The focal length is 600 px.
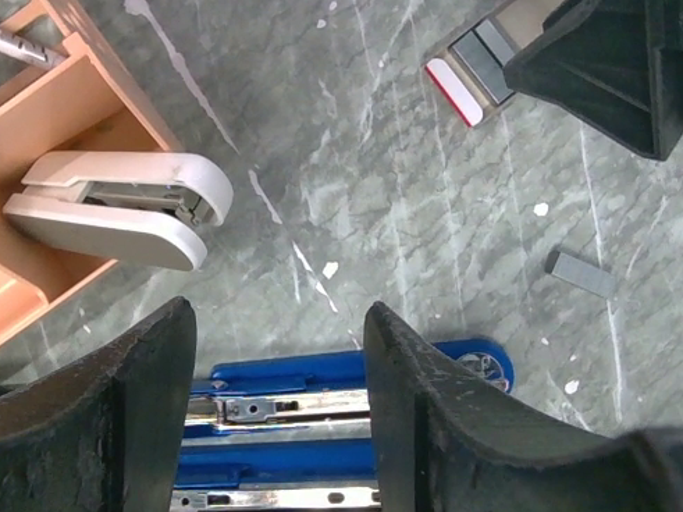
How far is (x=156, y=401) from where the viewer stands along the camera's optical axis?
106 millimetres

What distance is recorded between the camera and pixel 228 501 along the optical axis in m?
0.283

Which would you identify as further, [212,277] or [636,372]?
[636,372]

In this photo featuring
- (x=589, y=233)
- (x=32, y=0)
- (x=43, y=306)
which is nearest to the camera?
(x=43, y=306)

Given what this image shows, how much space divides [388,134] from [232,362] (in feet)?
0.457

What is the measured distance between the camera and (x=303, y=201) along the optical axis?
0.300 metres

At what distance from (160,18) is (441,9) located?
139 millimetres

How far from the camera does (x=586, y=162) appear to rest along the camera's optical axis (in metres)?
0.314

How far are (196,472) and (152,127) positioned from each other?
169 mm

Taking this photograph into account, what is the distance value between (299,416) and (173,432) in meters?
0.170

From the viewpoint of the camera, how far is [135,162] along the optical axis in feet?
0.767

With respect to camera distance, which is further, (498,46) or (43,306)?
(498,46)

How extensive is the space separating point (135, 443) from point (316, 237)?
0.700ft

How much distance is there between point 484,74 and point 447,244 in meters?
0.086

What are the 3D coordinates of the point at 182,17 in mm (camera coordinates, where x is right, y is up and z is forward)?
(-78, 117, 285)

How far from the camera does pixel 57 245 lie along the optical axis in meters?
0.254

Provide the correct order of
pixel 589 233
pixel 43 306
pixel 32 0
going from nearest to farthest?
pixel 43 306 → pixel 32 0 → pixel 589 233

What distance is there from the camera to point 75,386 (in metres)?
0.086

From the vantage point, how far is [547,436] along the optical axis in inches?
2.68

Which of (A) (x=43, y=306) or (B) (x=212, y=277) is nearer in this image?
(A) (x=43, y=306)

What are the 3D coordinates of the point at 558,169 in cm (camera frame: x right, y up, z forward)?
(11.0, 4.5, 31.3)

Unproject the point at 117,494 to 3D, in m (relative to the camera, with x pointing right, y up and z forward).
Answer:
(-0.032, -0.034, 0.084)

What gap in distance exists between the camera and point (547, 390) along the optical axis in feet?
1.060
